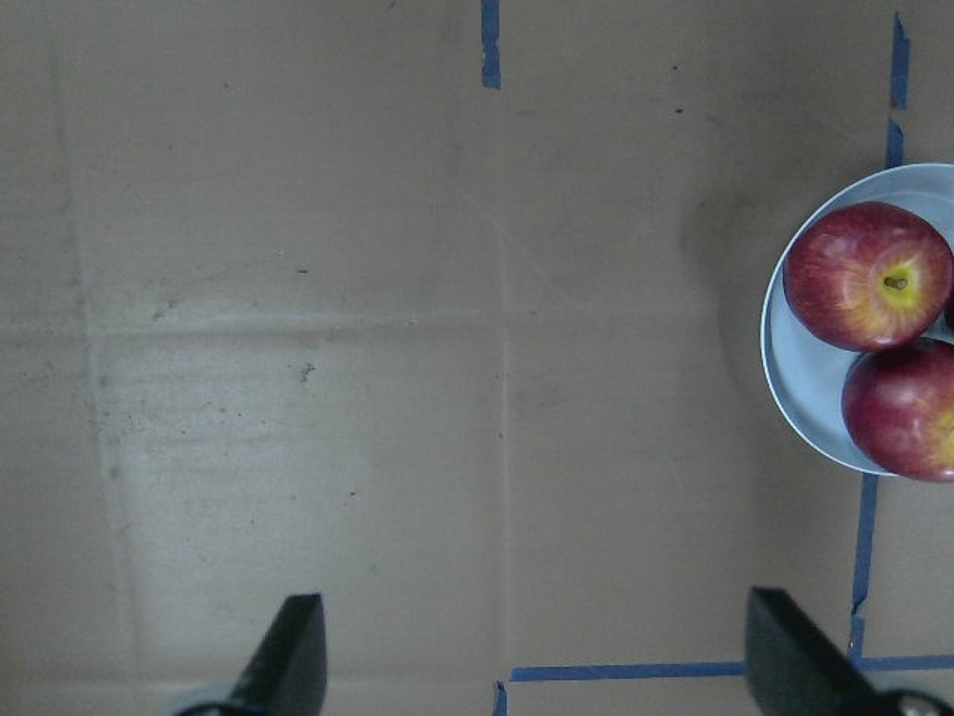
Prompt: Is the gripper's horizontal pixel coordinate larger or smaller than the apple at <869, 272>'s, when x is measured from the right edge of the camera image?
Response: larger

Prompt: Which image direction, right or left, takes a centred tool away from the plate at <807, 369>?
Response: left

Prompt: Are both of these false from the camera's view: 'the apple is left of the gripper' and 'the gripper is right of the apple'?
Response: yes

